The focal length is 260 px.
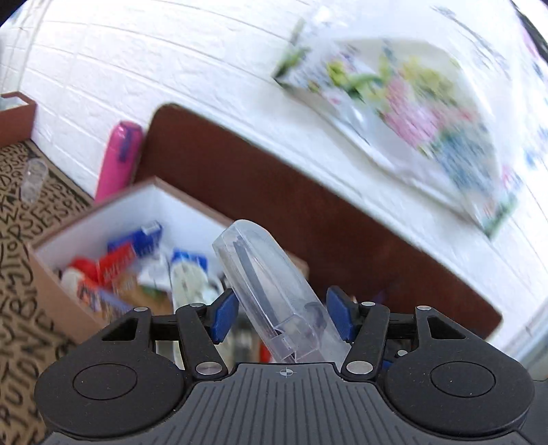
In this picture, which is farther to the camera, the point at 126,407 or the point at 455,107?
the point at 455,107

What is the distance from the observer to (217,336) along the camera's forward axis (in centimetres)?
9.2

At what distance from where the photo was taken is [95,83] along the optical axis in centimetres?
35.8

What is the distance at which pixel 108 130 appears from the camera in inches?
15.74

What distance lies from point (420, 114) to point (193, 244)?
0.420 m

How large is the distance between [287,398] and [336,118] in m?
0.369

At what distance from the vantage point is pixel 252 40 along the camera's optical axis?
0.318 meters

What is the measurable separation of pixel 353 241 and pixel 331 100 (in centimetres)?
22.3

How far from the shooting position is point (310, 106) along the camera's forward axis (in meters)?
0.353

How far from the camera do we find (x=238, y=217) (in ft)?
1.374

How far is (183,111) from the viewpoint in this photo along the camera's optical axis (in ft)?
1.195

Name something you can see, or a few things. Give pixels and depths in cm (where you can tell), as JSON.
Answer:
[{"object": "clear plastic case", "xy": [267, 283]}, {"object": "cardboard box", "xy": [103, 212], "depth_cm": 29.1}, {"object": "small clear cup", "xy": [34, 177]}, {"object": "lettered cloth", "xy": [20, 274]}, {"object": "brown curved backrest", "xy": [274, 205], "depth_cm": 40.4}, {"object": "pink bottle", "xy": [117, 157], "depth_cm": 35.2}]

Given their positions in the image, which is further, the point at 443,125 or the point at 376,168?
the point at 376,168

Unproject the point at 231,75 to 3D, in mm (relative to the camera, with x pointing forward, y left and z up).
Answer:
(346, 84, 249)

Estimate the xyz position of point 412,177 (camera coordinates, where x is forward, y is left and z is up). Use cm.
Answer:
(35.6, -19.8, 8.6)

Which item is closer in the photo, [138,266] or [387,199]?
[138,266]

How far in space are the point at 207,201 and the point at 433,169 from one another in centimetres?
36.7

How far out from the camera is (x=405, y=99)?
0.949 feet
